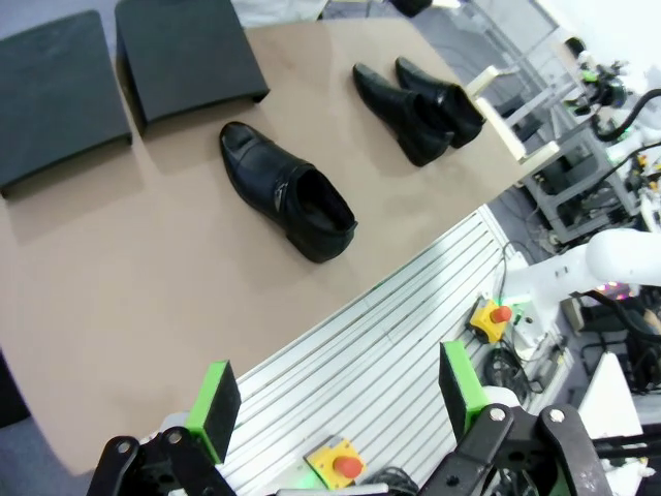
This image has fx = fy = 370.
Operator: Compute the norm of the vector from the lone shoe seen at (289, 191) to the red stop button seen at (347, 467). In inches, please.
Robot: 17.1
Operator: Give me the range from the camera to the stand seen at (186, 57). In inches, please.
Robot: 19.9
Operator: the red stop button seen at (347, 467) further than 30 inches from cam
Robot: no
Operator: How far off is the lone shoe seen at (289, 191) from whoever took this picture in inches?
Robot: 19.8
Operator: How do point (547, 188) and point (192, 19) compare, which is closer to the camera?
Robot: point (192, 19)
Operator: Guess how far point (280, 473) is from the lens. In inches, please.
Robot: 22.5
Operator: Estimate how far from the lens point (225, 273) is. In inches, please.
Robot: 20.3
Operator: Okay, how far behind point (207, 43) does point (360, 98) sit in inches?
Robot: 9.1
